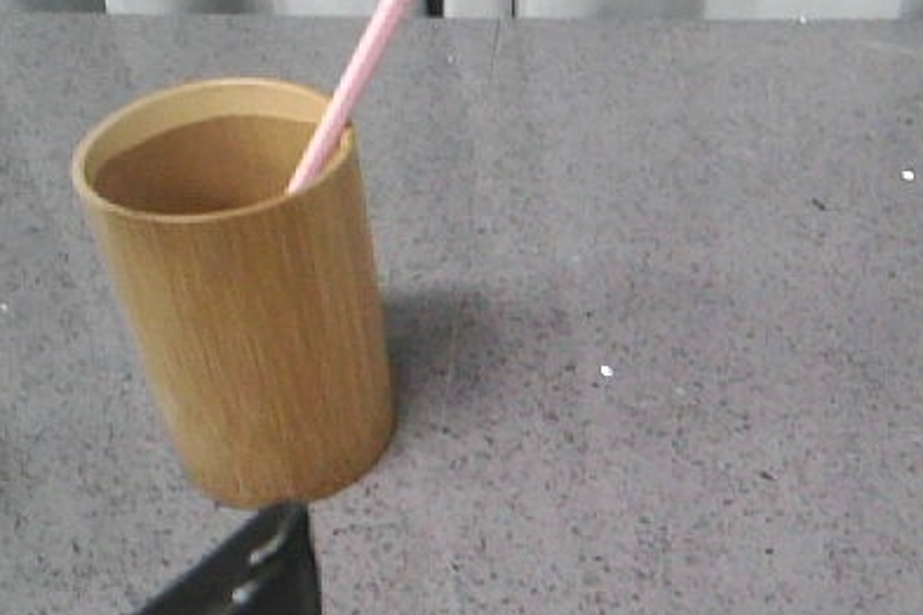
From the jaws, how far left or right is the chopstick near (388, 10)?
a. right 75 millimetres b. left 75 millimetres
=> b
Would you say the cylinder near (243, 294) is left or right of the gripper?
a. right b. left
=> b
Checking: how far is the chopstick near (388, 10) from my camera right now?
a. 342 millimetres b. 183 millimetres
=> a
